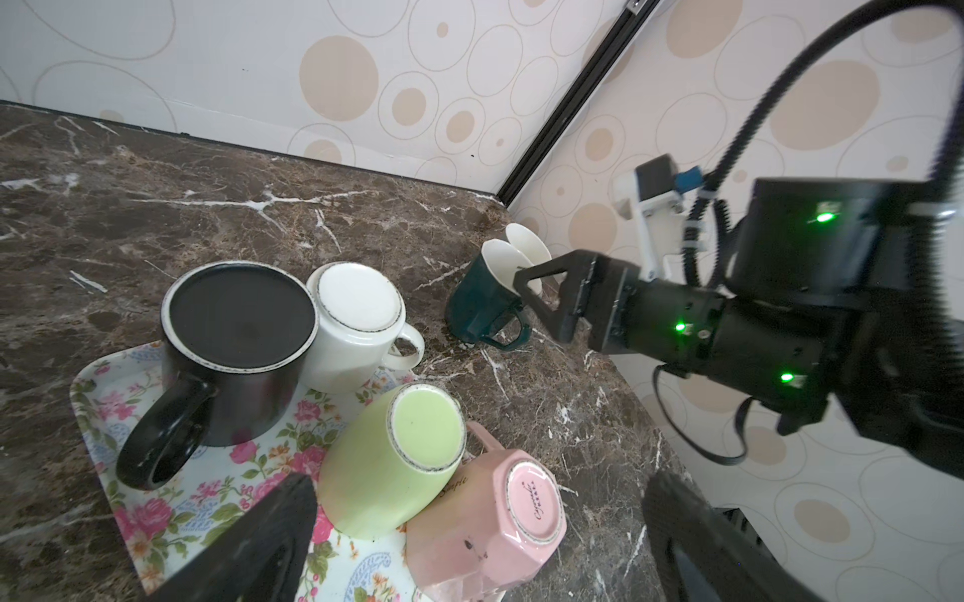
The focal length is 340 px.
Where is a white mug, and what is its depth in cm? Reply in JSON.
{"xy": [359, 327], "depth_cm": 25.8}
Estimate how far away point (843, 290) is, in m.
0.171
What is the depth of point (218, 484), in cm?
22.5
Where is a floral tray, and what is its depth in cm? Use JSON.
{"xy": [105, 375], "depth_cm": 22.1}
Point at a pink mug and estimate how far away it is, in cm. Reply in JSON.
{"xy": [485, 521], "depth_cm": 20.7}
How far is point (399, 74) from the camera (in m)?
0.494
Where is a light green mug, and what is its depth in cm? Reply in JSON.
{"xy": [397, 458], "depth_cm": 19.9}
